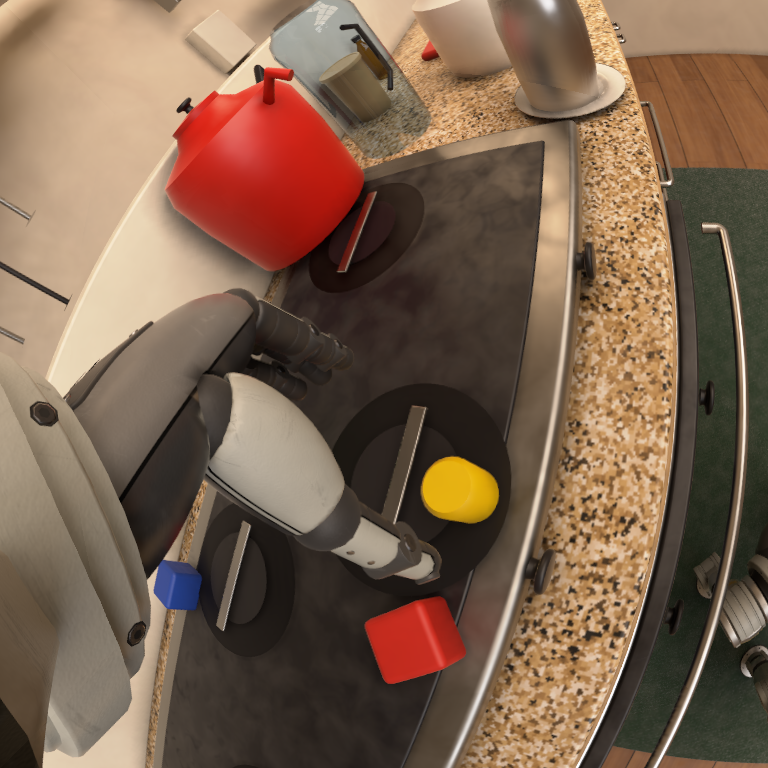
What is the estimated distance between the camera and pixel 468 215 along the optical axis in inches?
16.37

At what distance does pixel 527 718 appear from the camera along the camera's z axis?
0.747ft

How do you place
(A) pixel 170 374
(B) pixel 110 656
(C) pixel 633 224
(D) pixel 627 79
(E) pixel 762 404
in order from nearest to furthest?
(B) pixel 110 656 → (A) pixel 170 374 → (C) pixel 633 224 → (D) pixel 627 79 → (E) pixel 762 404

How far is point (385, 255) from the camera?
46.4cm

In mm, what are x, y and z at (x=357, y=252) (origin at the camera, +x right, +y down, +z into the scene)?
(-34, -168, 491)

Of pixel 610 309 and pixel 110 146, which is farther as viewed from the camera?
pixel 110 146

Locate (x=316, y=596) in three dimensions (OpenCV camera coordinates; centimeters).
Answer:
(-6.5, 20.4, 34.3)

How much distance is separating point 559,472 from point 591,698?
19.2 centimetres

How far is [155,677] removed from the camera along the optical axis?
483 millimetres

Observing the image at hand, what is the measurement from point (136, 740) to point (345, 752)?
0.551 meters

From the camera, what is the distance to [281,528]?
8.5 centimetres

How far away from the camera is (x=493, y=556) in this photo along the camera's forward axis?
10.86 inches

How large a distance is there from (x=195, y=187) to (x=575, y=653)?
62.4 cm

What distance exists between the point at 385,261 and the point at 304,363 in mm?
315

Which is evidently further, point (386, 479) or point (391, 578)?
point (386, 479)

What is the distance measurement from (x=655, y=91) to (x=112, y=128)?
2410mm

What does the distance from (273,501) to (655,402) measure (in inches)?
12.31

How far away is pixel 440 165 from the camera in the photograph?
1.574ft

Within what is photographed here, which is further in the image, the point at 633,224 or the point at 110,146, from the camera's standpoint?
the point at 110,146

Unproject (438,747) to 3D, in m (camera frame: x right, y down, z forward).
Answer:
(0.044, 0.293, 0.226)

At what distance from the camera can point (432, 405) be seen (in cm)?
35.1

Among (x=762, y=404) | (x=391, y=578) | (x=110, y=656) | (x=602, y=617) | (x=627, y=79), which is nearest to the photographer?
(x=110, y=656)

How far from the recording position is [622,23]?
1.334 m
